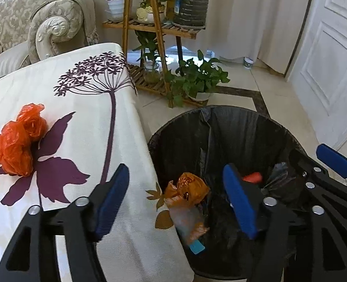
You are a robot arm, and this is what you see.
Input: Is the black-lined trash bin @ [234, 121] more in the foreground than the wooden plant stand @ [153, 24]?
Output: yes
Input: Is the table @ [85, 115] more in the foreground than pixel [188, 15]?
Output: yes
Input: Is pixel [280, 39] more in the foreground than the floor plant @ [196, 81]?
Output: no
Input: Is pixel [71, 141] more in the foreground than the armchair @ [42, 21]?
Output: yes
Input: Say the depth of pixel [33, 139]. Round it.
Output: about 14 centimetres
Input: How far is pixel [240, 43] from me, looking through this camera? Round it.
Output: about 130 centimetres
